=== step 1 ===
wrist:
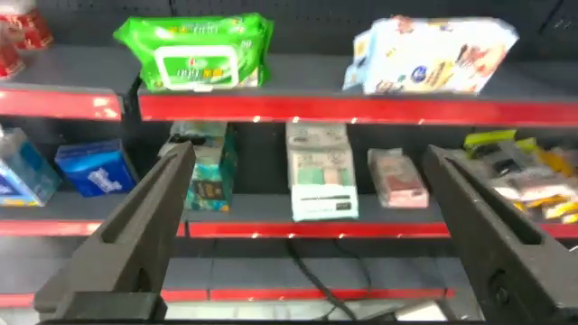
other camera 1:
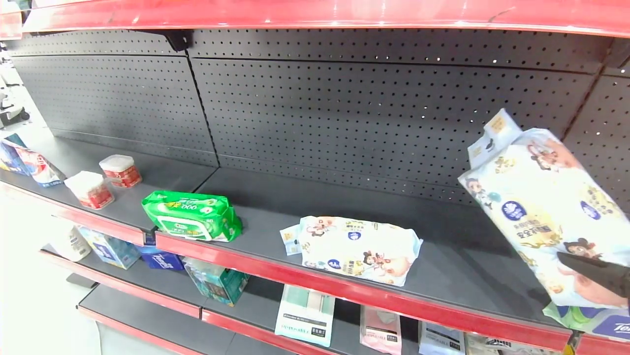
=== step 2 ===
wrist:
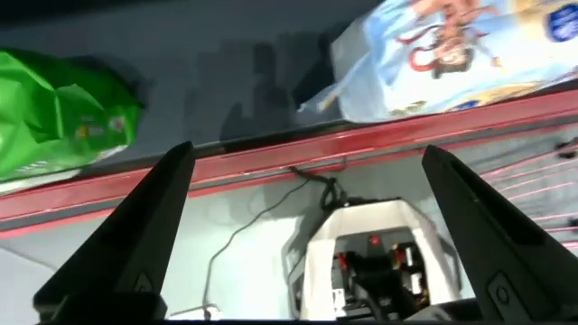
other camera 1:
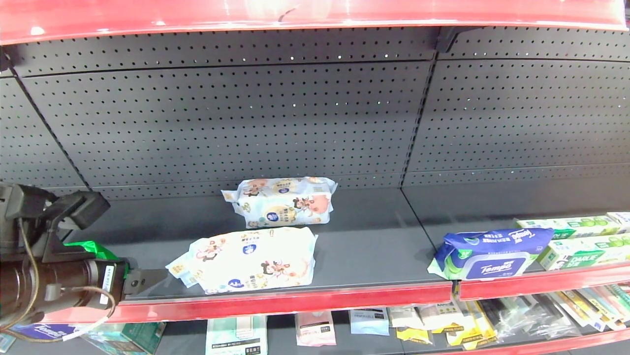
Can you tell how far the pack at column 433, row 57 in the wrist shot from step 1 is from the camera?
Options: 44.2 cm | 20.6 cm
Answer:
44.2 cm
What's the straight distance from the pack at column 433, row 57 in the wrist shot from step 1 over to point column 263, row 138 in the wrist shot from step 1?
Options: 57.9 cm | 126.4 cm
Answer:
57.9 cm
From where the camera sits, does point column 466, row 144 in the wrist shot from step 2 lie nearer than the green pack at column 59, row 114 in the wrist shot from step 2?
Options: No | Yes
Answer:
No
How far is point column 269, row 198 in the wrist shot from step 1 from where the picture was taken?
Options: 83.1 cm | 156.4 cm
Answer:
83.1 cm
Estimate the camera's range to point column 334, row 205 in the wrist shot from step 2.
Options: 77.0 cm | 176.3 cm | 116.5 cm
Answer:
116.5 cm
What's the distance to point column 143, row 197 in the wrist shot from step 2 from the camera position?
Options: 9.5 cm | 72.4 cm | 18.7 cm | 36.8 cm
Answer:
9.5 cm
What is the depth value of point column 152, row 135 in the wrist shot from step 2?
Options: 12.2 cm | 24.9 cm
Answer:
24.9 cm
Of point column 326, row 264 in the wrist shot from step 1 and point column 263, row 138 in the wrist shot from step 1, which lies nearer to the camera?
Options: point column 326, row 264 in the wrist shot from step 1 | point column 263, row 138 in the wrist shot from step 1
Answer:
point column 263, row 138 in the wrist shot from step 1
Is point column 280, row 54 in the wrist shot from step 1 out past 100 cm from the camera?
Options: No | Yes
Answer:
No
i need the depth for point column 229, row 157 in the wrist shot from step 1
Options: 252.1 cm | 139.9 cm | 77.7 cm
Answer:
77.7 cm
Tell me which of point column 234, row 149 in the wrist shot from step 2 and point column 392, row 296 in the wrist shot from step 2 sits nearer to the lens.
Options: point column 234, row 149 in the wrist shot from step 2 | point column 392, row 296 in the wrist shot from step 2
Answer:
point column 234, row 149 in the wrist shot from step 2
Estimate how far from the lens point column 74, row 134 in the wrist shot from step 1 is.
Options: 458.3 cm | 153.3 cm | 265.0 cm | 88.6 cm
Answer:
88.6 cm
